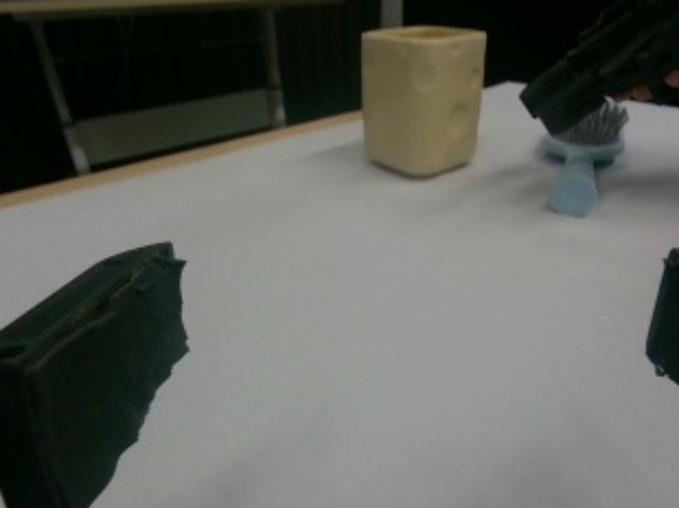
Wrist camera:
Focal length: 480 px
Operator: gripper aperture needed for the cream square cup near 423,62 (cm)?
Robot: 10.1cm.
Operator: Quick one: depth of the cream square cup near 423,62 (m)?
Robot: 0.358m.
